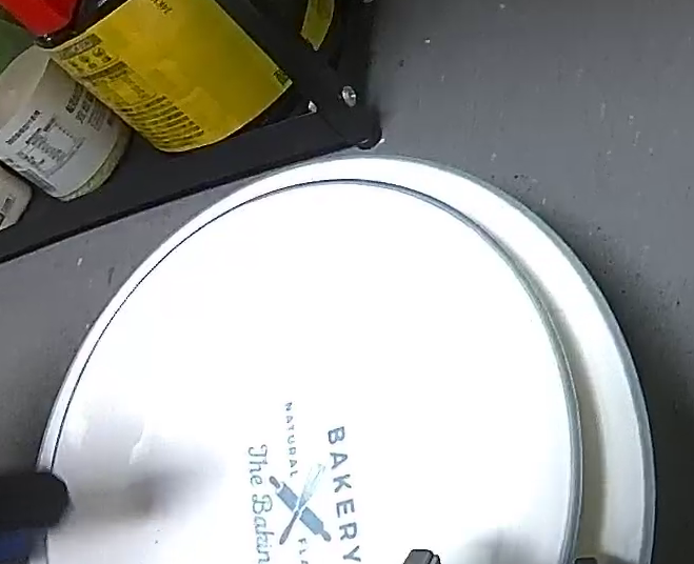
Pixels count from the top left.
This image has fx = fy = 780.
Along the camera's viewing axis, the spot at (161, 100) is 27.2cm out.
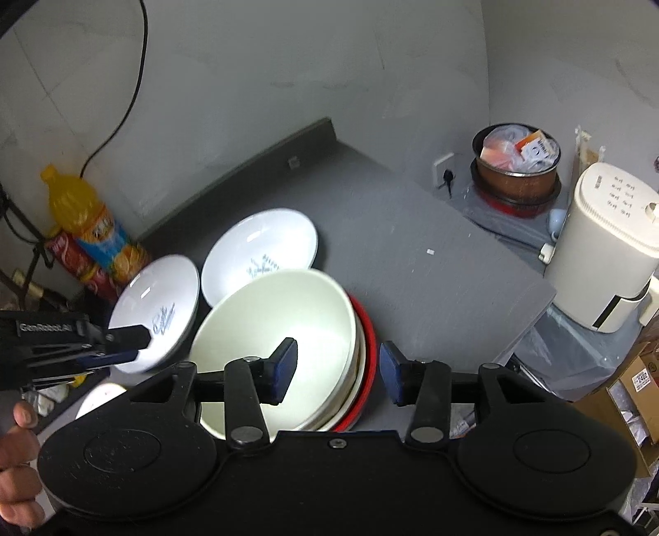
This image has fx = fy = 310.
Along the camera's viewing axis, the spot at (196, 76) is 37.8cm out.
